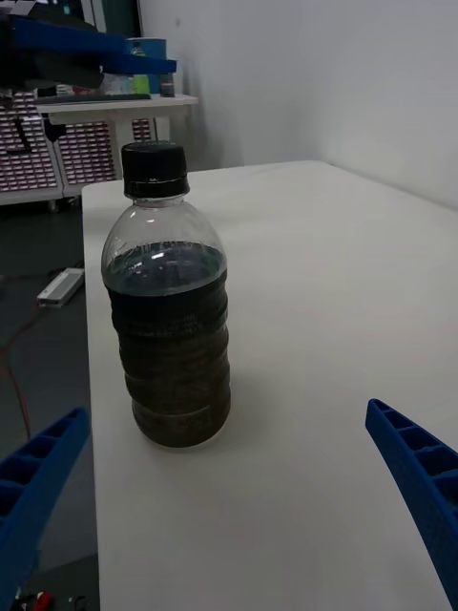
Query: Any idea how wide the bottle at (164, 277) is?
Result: Around 6.2 centimetres
